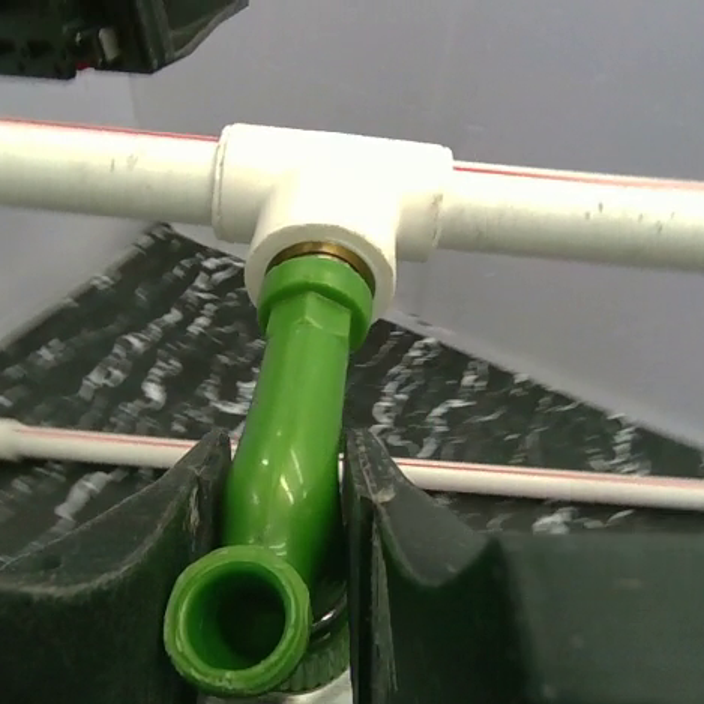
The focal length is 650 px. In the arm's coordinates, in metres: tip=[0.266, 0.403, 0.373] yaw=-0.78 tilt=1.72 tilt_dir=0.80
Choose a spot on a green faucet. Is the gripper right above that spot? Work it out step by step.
Green faucet: at (249, 601)
Where the gripper would land: (285, 443)
Offset right in the image ≈ -0.005 m
Offset up in the image ≈ -0.049 m
Image right, in the arm's axes = (cos(yaw), sin(yaw)) = (cos(-0.78), sin(-0.78)) = (0.711, -0.703)
Image up, in the arm's axes = (-sin(yaw), cos(yaw)) = (0.703, 0.711)
Move = offset right × image right + offset up × image up = -0.005 × (0.711, -0.703) + (-0.049) × (0.703, 0.711) = (-0.038, -0.031) m
New position = tip + move = (0.266, 0.403) + (-0.038, -0.031) = (0.228, 0.372) m
Length of the move = √((-0.038)² + (-0.031)²) = 0.049 m
Lined up (within 0.02 m)? 0.049 ≥ 0.02, so no
